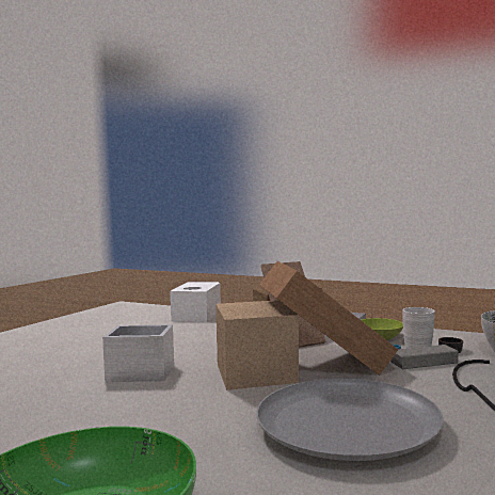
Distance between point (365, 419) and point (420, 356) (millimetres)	204
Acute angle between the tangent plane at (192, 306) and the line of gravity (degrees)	0
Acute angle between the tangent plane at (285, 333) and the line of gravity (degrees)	0
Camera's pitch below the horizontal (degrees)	5
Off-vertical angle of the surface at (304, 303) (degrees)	0
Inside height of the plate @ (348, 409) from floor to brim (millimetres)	13
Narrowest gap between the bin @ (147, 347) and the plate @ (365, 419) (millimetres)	170
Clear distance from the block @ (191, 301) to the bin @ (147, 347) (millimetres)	262
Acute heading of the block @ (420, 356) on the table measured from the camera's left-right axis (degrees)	11
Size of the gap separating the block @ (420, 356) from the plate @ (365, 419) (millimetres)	104
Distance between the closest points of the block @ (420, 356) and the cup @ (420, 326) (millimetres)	31
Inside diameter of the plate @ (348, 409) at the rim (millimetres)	184
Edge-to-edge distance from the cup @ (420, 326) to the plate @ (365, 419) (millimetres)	195
